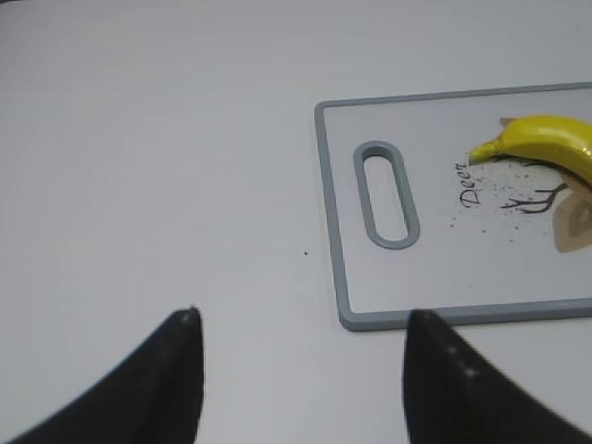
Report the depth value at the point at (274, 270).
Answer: The point at (274, 270) sits about 41.4 cm away.
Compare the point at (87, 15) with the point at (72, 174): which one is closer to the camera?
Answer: The point at (72, 174) is closer.
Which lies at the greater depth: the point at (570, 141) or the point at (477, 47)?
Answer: I think the point at (477, 47).
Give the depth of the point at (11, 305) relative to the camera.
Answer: The camera is 40.8 cm from the point at (11, 305).
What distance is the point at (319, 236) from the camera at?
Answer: 43.1 cm, roughly.
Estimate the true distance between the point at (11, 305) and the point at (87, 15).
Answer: ~39.4 cm
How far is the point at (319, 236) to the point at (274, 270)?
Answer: About 4.5 cm apart.
